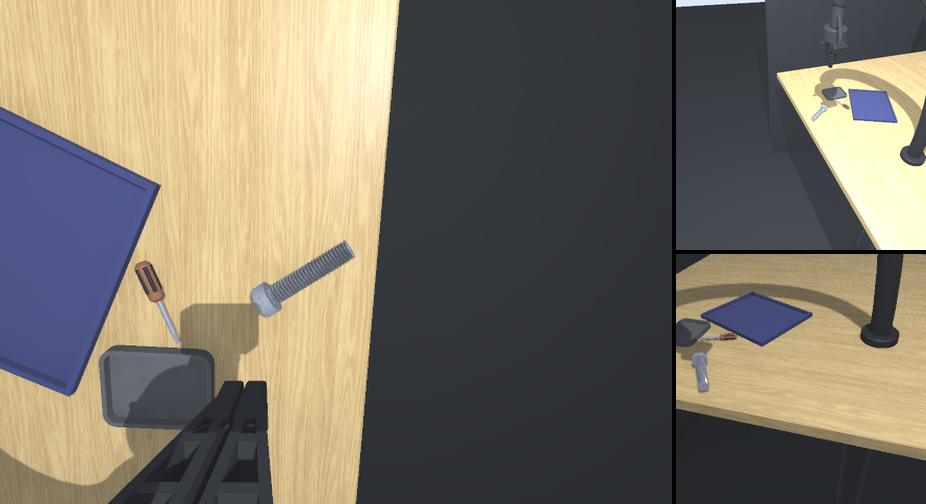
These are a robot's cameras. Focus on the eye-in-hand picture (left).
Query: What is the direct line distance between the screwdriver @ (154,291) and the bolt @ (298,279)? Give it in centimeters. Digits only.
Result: 13.7
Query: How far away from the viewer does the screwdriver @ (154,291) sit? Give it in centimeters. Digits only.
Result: 35.3
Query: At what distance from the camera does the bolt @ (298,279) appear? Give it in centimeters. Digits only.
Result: 34.4
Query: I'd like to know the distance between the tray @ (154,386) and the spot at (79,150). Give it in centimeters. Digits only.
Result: 23.7
